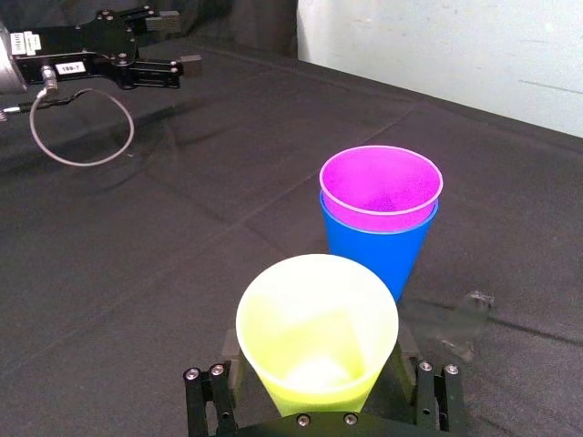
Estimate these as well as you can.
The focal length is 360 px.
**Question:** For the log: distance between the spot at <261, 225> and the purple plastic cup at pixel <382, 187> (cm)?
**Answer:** 11.9

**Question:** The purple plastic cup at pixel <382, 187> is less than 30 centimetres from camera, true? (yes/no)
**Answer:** Yes.

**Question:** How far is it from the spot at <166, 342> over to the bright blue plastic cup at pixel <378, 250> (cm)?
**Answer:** 14.7

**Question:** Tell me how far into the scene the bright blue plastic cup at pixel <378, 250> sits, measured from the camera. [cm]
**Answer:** 18.6

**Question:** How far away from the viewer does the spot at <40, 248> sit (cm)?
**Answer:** 30.1

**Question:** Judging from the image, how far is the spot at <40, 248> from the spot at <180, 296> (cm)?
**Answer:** 14.5

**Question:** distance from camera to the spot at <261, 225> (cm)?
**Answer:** 30.9

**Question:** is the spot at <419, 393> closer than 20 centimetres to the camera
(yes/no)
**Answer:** Yes.

